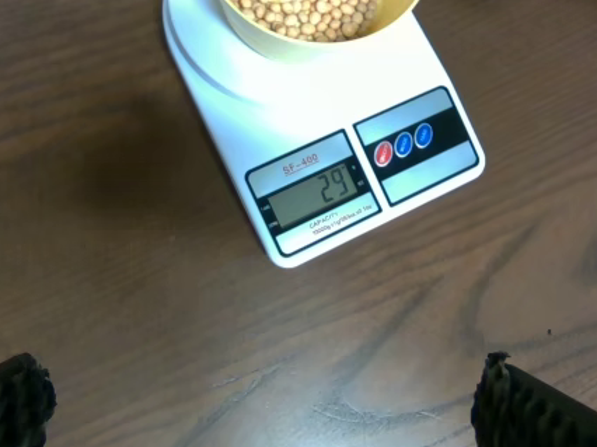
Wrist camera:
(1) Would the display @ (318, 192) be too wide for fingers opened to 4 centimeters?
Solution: no
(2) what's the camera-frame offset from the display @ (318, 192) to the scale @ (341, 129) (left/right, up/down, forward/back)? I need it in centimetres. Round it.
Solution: 1 centimeter right / 4 centimeters up / 0 centimeters forward
